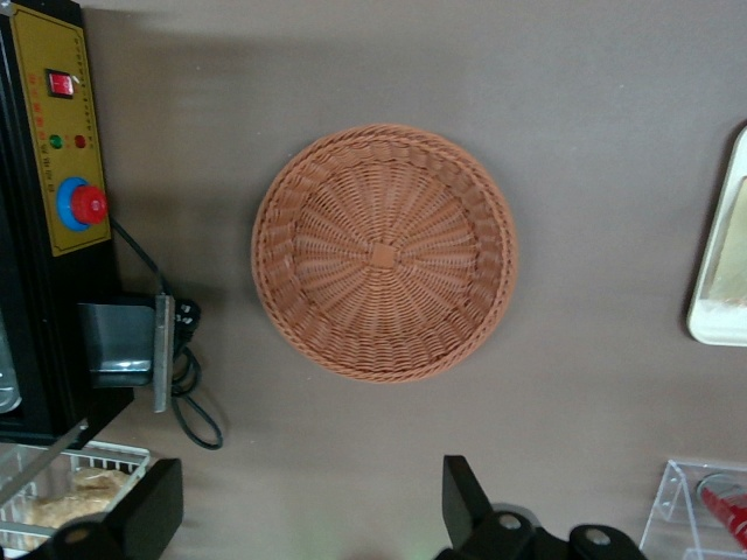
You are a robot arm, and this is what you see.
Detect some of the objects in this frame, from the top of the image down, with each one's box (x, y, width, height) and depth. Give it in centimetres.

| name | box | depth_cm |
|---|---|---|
| black machine | [0, 0, 183, 560] | 50.7 |
| round brown wicker basket | [252, 125, 265, 258] | 53.8 |
| clear plastic container | [0, 442, 149, 116] | 68.5 |
| clear plastic container | [641, 460, 106, 100] | 64.2 |
| bread package | [25, 468, 105, 60] | 65.8 |

